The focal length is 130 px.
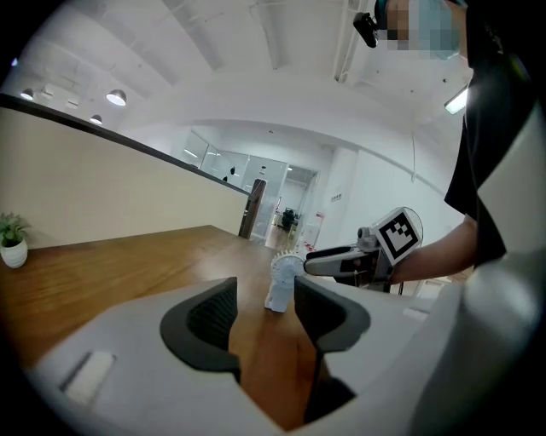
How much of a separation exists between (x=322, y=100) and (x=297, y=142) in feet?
6.379

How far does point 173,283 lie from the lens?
0.690 feet

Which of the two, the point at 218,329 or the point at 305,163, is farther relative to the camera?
the point at 305,163

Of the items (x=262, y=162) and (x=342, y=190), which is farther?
(x=262, y=162)

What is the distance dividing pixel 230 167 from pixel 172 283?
4287mm

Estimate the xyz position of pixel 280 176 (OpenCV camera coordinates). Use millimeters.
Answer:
(288, -1191, 3717)

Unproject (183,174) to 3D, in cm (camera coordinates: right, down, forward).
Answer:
(-33.8, -16.6, 43.4)

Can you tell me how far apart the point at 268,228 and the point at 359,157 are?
2896 millimetres

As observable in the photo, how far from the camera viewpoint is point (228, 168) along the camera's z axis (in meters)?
3.978

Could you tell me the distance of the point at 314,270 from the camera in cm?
19.7

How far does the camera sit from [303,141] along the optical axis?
343.8 centimetres

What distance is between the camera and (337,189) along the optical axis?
2218mm

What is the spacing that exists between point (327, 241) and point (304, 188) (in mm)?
2754

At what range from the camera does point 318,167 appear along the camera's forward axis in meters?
3.422

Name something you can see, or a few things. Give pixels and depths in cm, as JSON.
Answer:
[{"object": "fan", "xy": [281, 283], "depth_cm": 23.0}]

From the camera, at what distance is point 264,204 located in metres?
3.814

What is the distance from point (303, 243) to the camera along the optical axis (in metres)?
2.426

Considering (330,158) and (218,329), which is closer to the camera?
(218,329)
